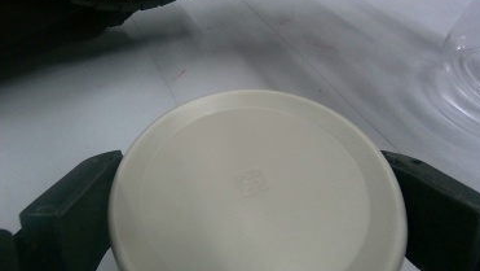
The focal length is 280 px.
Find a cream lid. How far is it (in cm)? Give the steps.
Position in the image: (255, 200)
Edge pixels: (110, 196), (401, 196)
Apparent size = 401 - 110 = 291 px
Real size ≈ 7.7 cm
Depth = focal length × real size / apparent size = 280 × 7.7 / 291 = 7.4 cm
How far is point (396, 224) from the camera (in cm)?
6.9
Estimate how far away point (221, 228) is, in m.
0.071
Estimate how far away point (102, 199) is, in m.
0.077
